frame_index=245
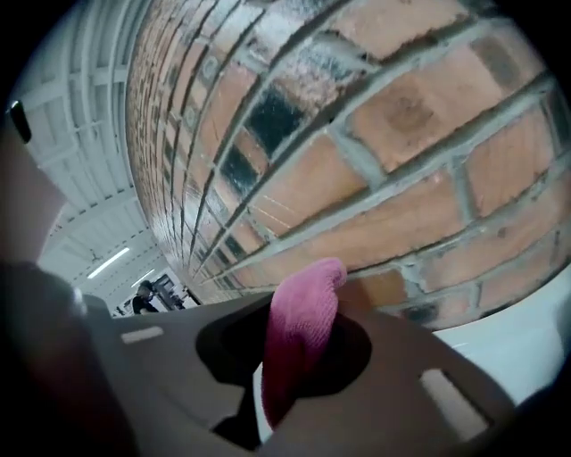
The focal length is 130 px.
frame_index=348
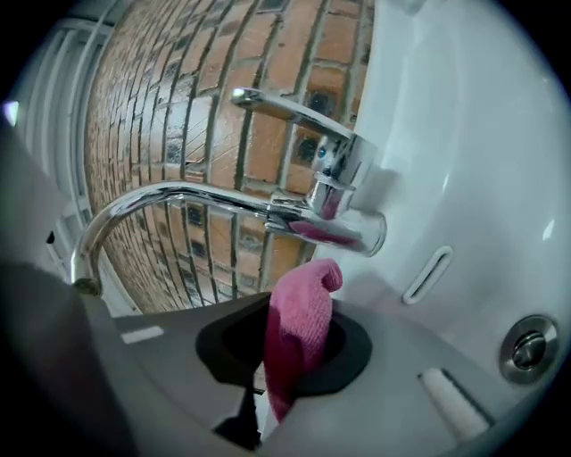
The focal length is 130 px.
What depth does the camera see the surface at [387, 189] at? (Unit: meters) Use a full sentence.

In camera coordinates, the surface at [387, 189] has a depth of 0.112 metres.

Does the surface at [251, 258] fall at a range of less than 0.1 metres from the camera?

No

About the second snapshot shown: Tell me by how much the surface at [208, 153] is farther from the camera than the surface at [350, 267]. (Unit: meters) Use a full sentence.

The additional distance from the camera to the surface at [208, 153], beyond the surface at [350, 267], is 0.039 metres.

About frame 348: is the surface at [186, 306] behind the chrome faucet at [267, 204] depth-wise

Yes

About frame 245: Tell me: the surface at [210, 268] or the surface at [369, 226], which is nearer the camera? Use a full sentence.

Between the surface at [210, 268] and the surface at [369, 226], the one closer to the camera is the surface at [369, 226].

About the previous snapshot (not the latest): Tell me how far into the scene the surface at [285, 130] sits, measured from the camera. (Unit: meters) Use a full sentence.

Relative to the camera, the surface at [285, 130] sits at a depth of 0.089 metres.

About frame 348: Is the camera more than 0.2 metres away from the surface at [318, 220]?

No

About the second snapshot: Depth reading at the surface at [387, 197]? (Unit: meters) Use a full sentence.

From where the picture was taken, the surface at [387, 197] is about 0.110 metres away.

